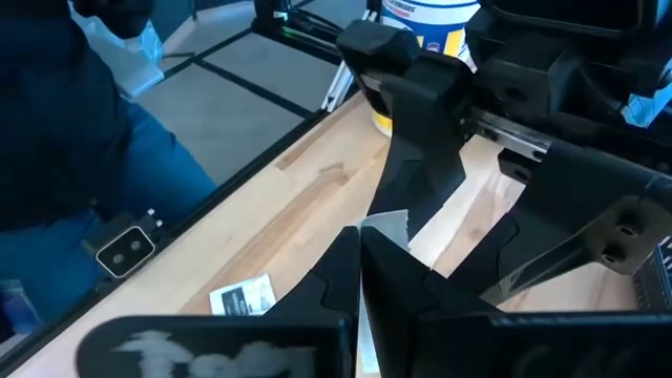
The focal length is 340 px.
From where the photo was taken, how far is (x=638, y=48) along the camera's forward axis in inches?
3.79

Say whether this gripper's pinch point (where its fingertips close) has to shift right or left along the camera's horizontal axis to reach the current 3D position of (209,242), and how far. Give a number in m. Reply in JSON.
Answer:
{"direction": "left", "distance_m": 0.143}

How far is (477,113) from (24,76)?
0.60 meters

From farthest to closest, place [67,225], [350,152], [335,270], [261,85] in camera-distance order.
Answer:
[261,85] → [67,225] → [350,152] → [335,270]

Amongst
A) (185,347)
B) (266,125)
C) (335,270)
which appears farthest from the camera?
(266,125)

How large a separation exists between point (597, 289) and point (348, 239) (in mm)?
351

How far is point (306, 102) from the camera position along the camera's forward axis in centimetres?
192.5

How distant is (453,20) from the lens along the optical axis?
33.8 cm

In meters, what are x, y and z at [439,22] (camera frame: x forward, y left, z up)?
(0.340, -0.105, 0.164)

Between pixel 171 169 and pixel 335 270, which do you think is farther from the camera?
pixel 171 169

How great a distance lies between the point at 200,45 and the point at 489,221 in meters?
2.47

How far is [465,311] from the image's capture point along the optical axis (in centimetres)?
6.0

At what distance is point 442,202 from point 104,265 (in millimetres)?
302

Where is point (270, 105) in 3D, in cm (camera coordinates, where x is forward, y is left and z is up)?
(190.3, 35.7, 45.0)

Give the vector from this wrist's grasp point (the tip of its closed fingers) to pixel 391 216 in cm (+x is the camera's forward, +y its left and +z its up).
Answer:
(1.4, -1.0, 0.8)

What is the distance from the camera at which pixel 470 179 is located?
42.1 cm

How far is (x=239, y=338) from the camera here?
3.4 cm

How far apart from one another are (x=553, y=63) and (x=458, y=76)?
31mm

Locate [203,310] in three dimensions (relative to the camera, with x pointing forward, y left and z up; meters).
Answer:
(0.312, 0.121, -0.113)

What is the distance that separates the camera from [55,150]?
532 millimetres

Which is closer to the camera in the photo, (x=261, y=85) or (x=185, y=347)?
(x=185, y=347)

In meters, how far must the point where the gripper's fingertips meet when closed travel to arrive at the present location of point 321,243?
0.26

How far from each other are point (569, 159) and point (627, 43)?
0.04 metres

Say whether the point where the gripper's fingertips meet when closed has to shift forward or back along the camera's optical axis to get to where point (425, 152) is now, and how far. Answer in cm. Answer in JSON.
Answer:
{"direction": "forward", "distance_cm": 1.8}

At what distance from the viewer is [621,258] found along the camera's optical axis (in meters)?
0.10

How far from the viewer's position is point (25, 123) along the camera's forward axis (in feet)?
1.59

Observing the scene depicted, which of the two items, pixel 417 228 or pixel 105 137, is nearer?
pixel 417 228
